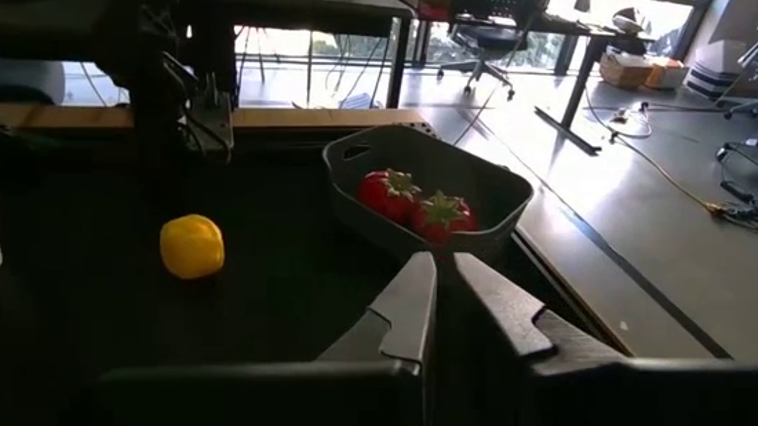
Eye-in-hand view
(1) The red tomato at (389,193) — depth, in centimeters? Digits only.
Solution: 45.0
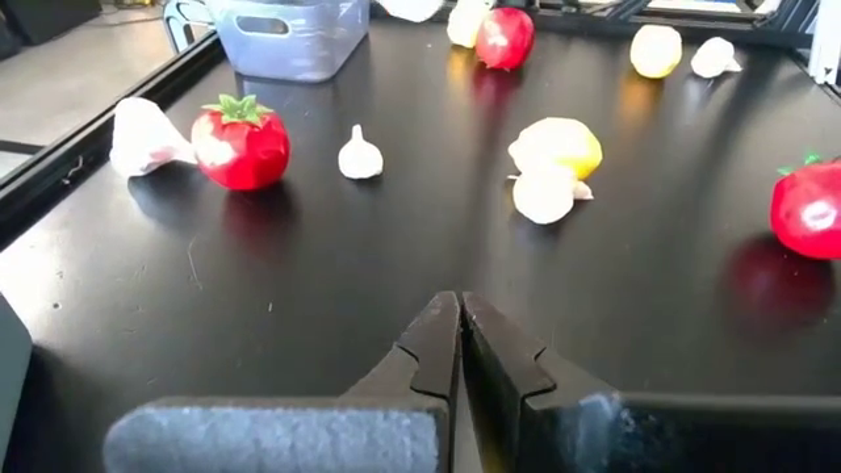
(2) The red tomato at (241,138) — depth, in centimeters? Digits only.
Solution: 29.9
